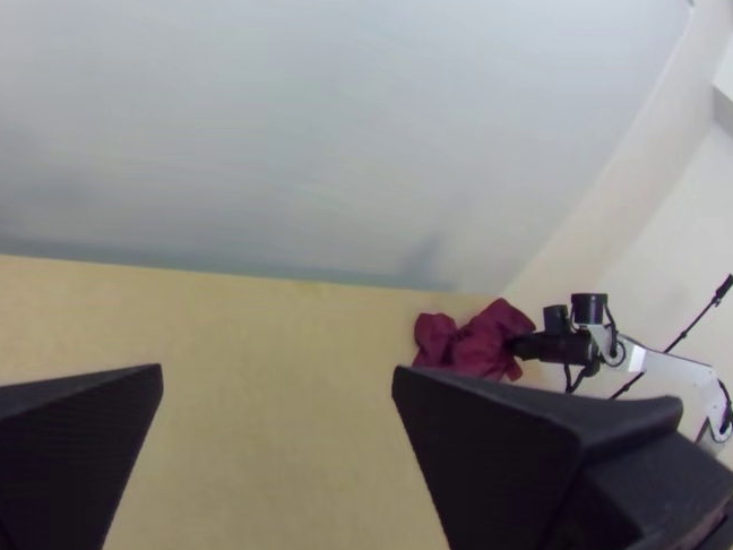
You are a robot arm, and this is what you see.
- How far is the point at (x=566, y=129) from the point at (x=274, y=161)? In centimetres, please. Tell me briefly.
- The Euclidean distance from the point at (x=566, y=129) to the point at (x=274, y=161) measures 73.5 cm.
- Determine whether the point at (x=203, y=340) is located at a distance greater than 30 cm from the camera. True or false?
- true
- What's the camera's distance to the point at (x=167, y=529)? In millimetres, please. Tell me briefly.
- The point at (x=167, y=529) sits 270 mm from the camera.
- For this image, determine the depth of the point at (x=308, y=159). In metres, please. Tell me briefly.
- In this image, the depth of the point at (x=308, y=159) is roughly 0.616 m.
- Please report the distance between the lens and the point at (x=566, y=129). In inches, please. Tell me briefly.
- Measured from the camera, the point at (x=566, y=129) is 33.4 in away.
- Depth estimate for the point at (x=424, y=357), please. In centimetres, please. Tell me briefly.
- In camera coordinates, the point at (x=424, y=357) has a depth of 64.9 cm.
